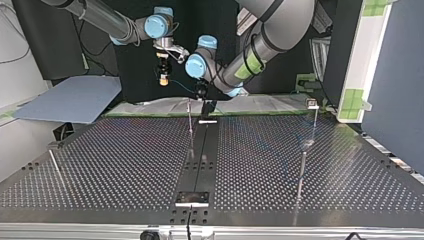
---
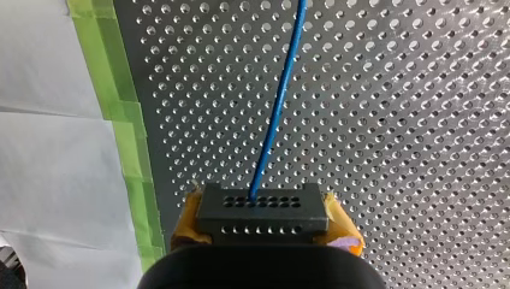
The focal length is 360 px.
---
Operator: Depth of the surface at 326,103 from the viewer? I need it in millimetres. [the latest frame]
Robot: Roughly 391 mm.
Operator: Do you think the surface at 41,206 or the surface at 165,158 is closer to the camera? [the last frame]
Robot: Looks like the surface at 165,158.
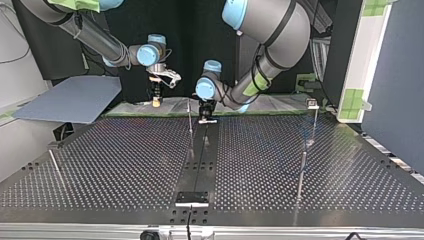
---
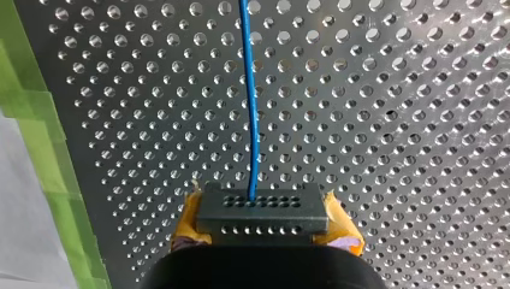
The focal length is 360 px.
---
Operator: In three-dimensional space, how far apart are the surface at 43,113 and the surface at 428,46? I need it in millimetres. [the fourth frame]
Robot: My estimate is 308 mm.
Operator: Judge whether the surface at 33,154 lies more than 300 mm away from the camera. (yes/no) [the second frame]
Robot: yes
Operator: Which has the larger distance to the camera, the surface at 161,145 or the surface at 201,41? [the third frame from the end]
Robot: The farther one is the surface at 161,145.
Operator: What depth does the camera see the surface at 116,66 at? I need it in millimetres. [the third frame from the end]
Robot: About 402 mm from the camera.
